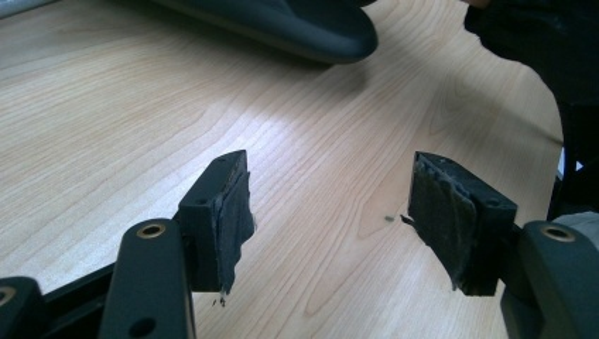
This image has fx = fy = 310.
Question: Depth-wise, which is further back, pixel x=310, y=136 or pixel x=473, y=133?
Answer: pixel x=473, y=133

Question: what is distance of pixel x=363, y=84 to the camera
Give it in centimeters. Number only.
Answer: 26.7

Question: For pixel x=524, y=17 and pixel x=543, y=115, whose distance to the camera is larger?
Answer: pixel x=543, y=115

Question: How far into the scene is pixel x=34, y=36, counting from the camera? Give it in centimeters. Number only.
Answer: 18.3

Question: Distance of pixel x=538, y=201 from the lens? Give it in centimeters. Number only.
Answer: 27.9

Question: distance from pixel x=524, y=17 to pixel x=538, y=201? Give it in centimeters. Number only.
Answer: 16.2

